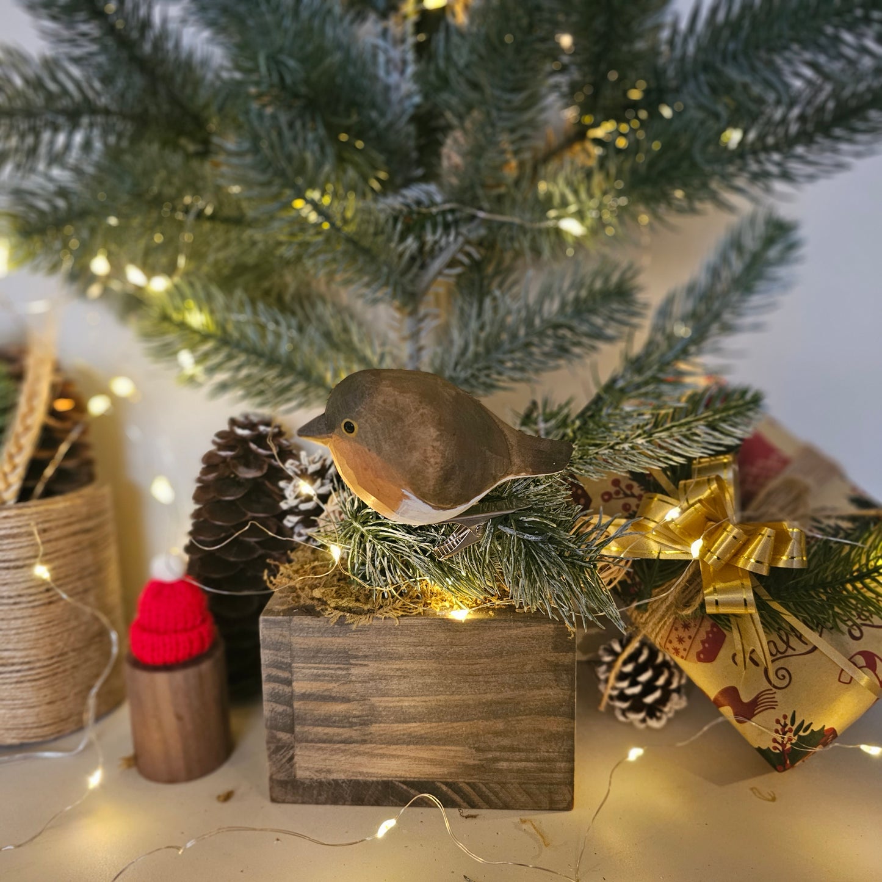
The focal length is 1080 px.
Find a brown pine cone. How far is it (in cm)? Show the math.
Pixel: (249, 551)
Endpoints: (234, 694), (247, 414)
Apparent size = √((247 - 234)² + (694 - 414)²) = 280 px
Physical size ≈ 12.4 cm
Depth = focal length × physical size / apparent size = 1080 × 12.4 / 280 = 47.8 cm
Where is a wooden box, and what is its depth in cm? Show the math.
Pixel: (419, 710)
Endpoints: (265, 699), (572, 721)
Apparent size = √((572 - 265)² + (721 - 699)²) = 308 px
Physical size ≈ 11.9 cm
Depth = focal length × physical size / apparent size = 1080 × 11.9 / 308 = 41.7 cm
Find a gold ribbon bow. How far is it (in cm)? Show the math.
Pixel: (712, 540)
Endpoints: (646, 494), (800, 568)
Apparent size = √((800 - 646)² + (568 - 494)²) = 171 px
Physical size ≈ 6.7 cm
Depth = focal length × physical size / apparent size = 1080 × 6.7 / 171 = 42.3 cm
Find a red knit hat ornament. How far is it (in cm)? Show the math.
Pixel: (170, 618)
Endpoints: (168, 664), (174, 558)
Apparent size = √((174 - 168)² + (664 - 558)²) = 106 px
Physical size ≈ 4.4 cm
Depth = focal length × physical size / apparent size = 1080 × 4.4 / 106 = 44.8 cm
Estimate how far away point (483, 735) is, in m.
0.417
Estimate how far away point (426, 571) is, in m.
0.405
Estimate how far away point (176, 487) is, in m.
0.563
